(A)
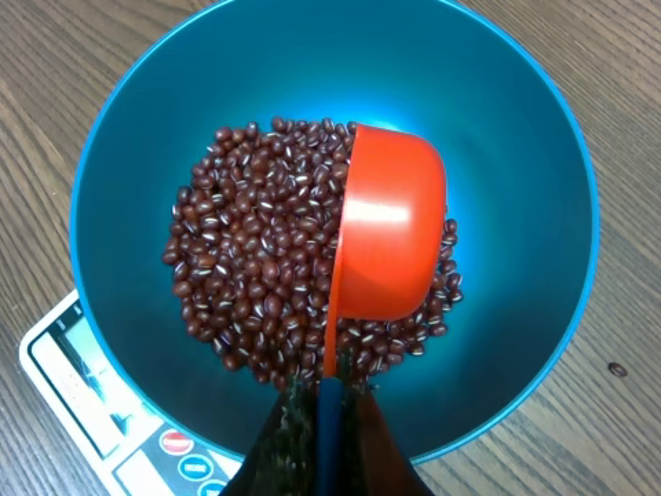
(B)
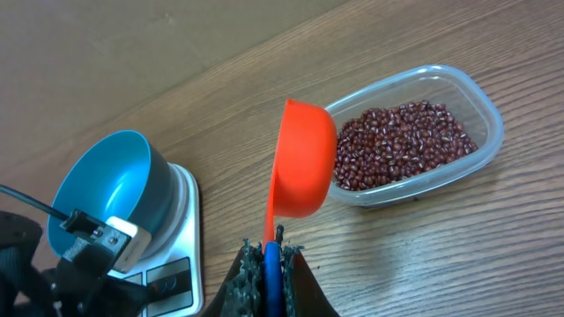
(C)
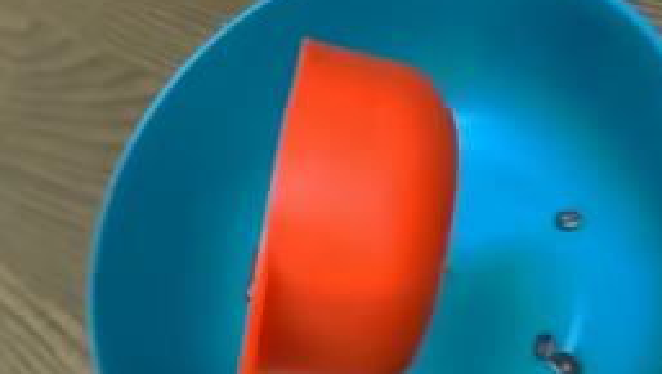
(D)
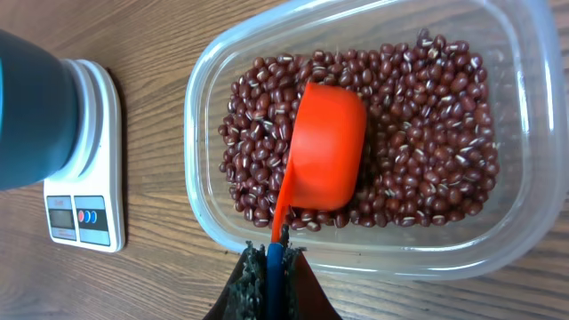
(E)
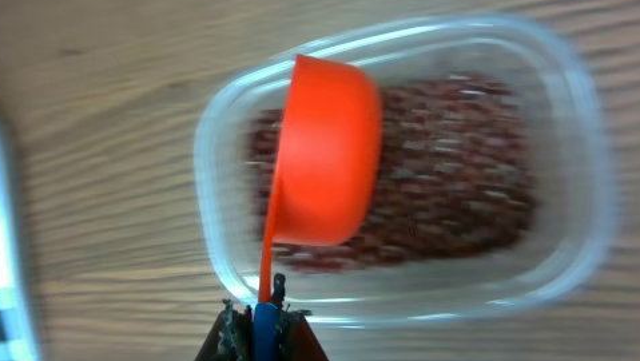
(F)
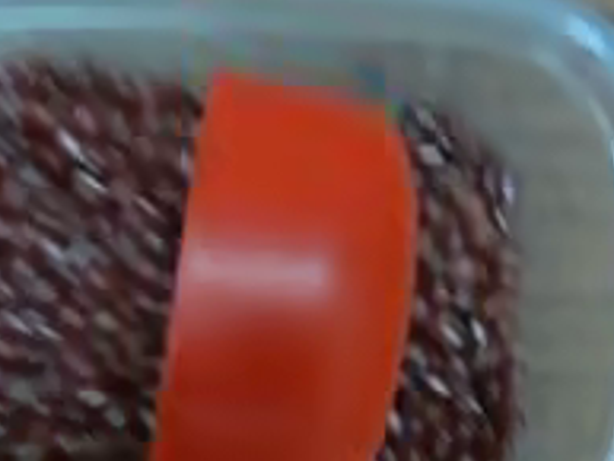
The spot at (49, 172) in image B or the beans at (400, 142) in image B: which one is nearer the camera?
beans at (400, 142) in image B

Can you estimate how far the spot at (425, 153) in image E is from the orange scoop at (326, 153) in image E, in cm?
13.1

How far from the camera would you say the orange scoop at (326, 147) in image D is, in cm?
11.9

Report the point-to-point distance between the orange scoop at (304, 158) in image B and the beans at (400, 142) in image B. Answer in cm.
18.8

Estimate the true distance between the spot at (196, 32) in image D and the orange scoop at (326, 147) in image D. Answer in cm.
21.4

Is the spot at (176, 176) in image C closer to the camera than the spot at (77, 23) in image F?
no

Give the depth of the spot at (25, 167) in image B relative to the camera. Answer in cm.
69.7

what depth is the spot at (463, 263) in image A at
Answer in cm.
19.6

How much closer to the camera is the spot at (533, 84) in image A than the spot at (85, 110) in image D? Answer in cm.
14.1

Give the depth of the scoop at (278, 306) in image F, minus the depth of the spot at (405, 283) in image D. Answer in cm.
-3.5

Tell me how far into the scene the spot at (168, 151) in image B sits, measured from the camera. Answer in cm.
49.8

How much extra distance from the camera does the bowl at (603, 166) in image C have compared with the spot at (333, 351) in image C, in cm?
11.0

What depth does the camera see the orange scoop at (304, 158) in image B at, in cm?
12.6

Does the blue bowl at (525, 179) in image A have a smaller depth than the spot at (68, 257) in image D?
yes

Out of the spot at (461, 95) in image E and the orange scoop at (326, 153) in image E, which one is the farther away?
spot at (461, 95) in image E

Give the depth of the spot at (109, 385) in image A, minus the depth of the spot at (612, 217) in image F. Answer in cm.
-6.2

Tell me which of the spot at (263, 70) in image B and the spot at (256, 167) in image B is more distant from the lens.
spot at (263, 70) in image B

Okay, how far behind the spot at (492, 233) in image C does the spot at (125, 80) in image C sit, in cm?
15.8

